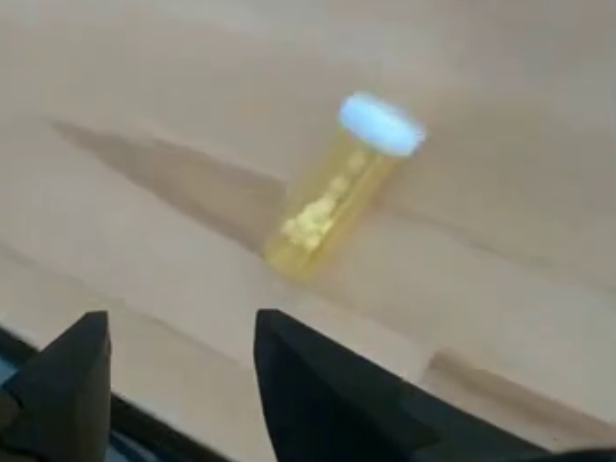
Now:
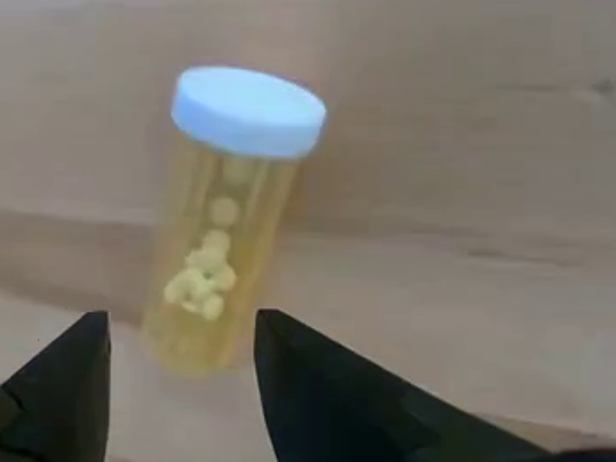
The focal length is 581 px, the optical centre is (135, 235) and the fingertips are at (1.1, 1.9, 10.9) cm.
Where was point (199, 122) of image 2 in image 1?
[353, 120]
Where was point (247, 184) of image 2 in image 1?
[359, 171]
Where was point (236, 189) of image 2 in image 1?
[351, 173]
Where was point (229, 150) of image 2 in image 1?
[364, 140]
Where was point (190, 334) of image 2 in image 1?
[288, 255]
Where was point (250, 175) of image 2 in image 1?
[364, 166]
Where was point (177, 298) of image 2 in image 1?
[290, 231]
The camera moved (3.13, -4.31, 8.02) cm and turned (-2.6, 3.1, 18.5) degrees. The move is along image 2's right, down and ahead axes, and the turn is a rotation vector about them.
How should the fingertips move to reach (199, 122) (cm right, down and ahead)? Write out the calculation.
In image 1: (353, 120)
Lens distortion: small
Corrected for the turn = (353, 120) rotated by (2.6, -3.1, -18.5) degrees = (269, 37)
Shift in y = 37 - 122 = -85 px
Pixels from centre = 37 - 235 = -198 px
Depth = (focal length × move down - pixels from centre × move ahead) / shift = (581 × (-4.31) - (-198) × 8.02) / (-85) = (-2504.11 - (-1587.96)) / (-85) = -916.15 / (-85) = 10.8 cm
Right of the camera = (x - centre x) × depth / focal length = (199 - 135) × 10.8 / 581 = 1.2 cm
Down from the camera = (y - centre y) × depth / focal length = (122 - 235) × 10.8 / 581 = -2.1 cm
Offset = (right, down, depth) - fingertips = (1.2, -2.1, 10.8) - (1.1, 1.9, 10.9) = (0.1, -4.0, -0.1) cm
Is that point where the fingertips would close? no
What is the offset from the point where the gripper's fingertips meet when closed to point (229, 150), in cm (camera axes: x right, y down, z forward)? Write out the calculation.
In image 1: (364, 140)
Lens distortion: small
Corrected for the turn = (364, 140) rotated by (2.6, -3.1, -18.5) degrees = (286, 53)
Shift in y = 53 - 150 = -97 px
Pixels from centre = 53 - 235 = -182 px
Depth = (focal length × move down - pixels from centre × move ahead) / shift = (581 × (-4.31) - (-182) × 8.02) / (-97) = (-2504.11 - (-1459.64)) / (-97) = -1044.47 / (-97) = 10.8 cm
Right of the camera = (x - centre x) × depth / focal length = (229 - 135) × 10.8 / 581 = 1.7 cm
Down from the camera = (y - centre y) × depth / focal length = (150 - 235) × 10.8 / 581 = -1.6 cm
Offset = (right, down, depth) - fingertips = (1.7, -1.6, 10.8) - (1.1, 1.9, 10.9) = (0.6, -3.5, -0.1) cm
Is that point where the fingertips would close? no
